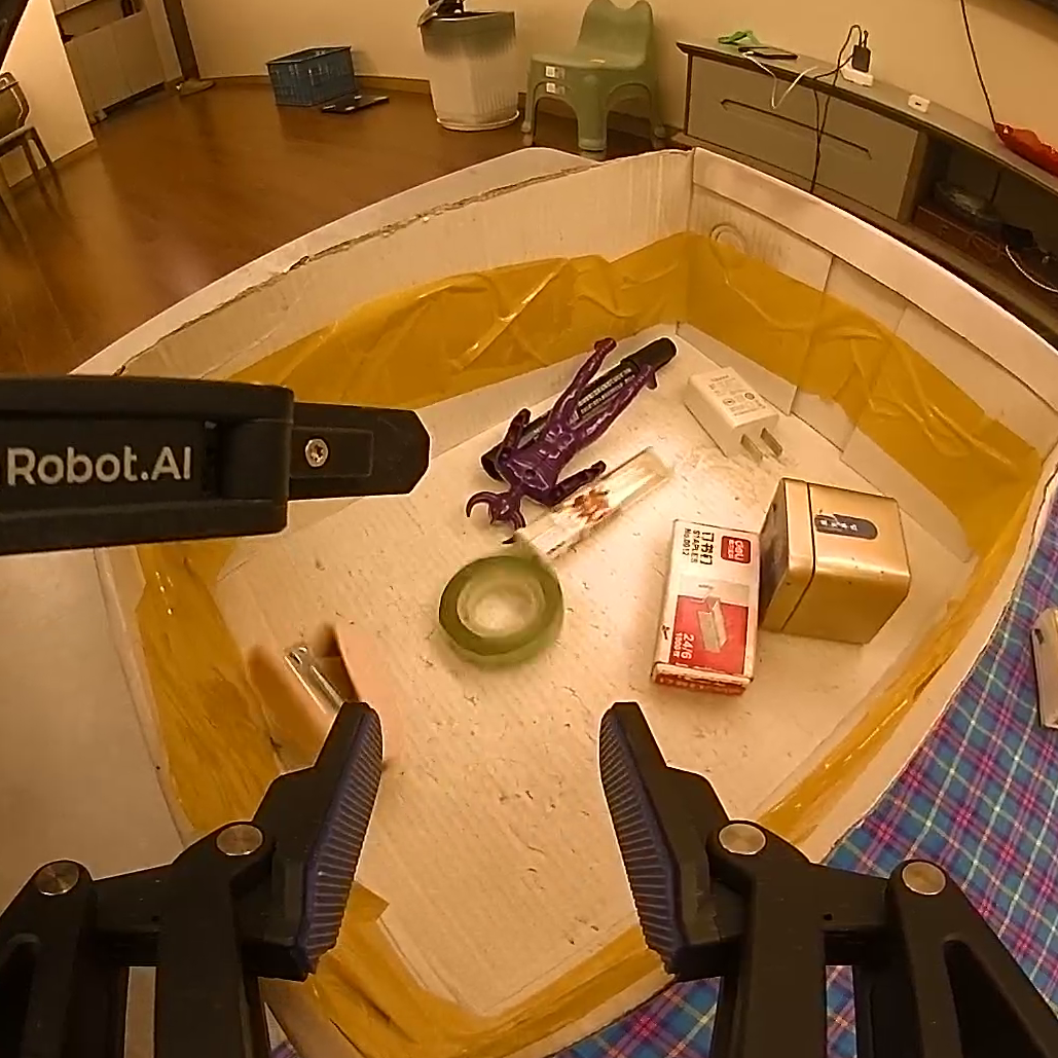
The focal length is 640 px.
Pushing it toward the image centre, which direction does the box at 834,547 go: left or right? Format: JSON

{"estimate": "left"}

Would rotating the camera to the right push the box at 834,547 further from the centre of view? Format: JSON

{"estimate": "no"}

